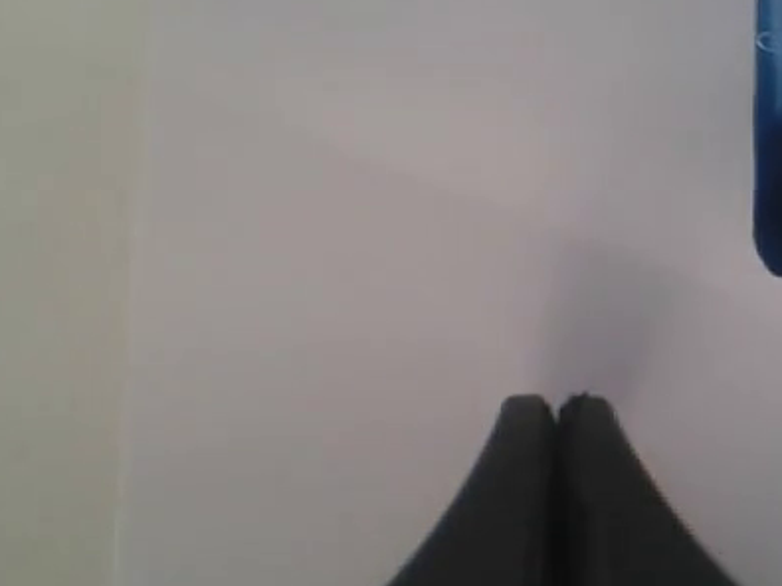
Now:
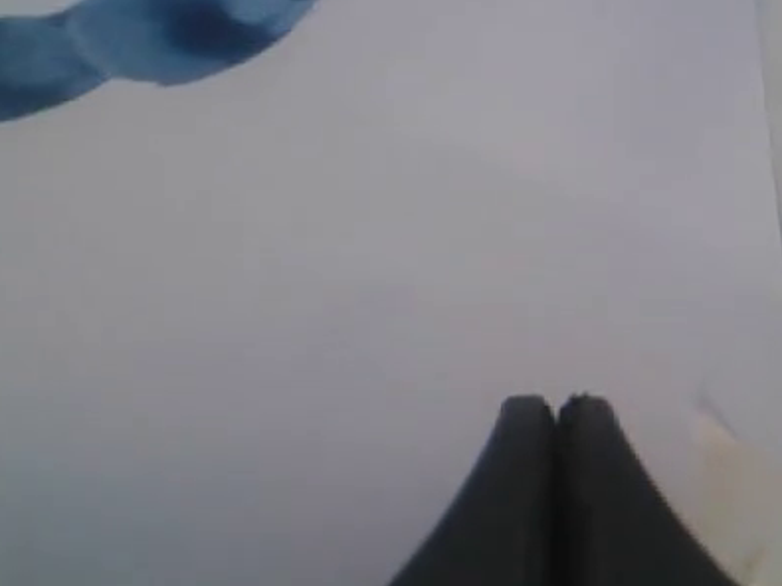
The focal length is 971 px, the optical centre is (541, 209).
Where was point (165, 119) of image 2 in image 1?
out of view
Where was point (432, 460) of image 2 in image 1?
out of view
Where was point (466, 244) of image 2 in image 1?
out of view
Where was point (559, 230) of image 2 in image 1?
out of view
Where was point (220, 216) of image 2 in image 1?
out of view
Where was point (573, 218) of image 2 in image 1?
out of view
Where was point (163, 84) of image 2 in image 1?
out of view
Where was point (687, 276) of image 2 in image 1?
out of view
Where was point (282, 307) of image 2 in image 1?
out of view
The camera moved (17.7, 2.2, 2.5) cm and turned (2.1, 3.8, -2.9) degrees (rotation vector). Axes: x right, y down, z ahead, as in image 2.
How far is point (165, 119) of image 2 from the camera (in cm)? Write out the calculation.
Same point in image 1: out of view, so can't triangulate
Depth ~ 16.4 cm
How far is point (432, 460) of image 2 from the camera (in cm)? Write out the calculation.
Same point in image 1: out of view, so can't triangulate
Depth ~ 15.5 cm
